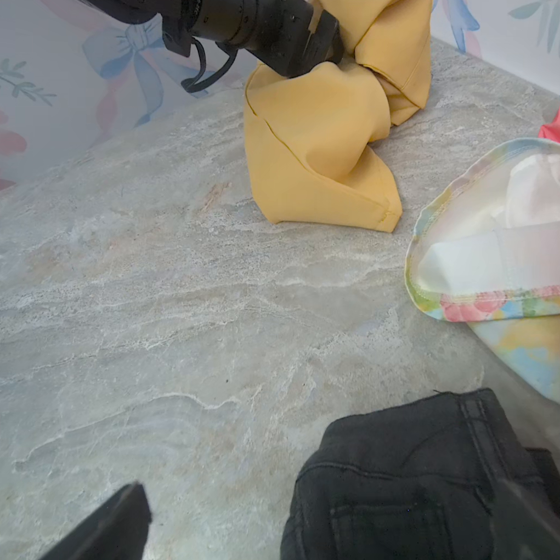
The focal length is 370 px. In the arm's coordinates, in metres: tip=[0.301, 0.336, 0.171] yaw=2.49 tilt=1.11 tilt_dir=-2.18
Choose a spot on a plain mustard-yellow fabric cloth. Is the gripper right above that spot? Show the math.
Plain mustard-yellow fabric cloth: pixel (314, 119)
Where the gripper would land: (335, 536)
Offset right in the picture ≈ -0.009 m
Offset up in the picture ≈ 0.307 m
Picture right, in the arm's axes = (cos(yaw), sin(yaw)) = (cos(2.49), sin(2.49)) = (-0.795, 0.606)
Picture up, in the arm's axes = (-sin(yaw), cos(yaw)) = (-0.606, -0.795)
Move = offset right × picture right + offset up × picture up = -0.009 × (-0.795, 0.606) + 0.307 × (-0.606, -0.795) = (-0.179, -0.250) m
Target = tip + move = (0.301, 0.336) + (-0.179, -0.250) = (0.122, 0.086) m
Distance to move = √((-0.179)² + (-0.250)²) = 0.307 m
Lined up (within 0.02 m)? 0.307 ≥ 0.02, so no
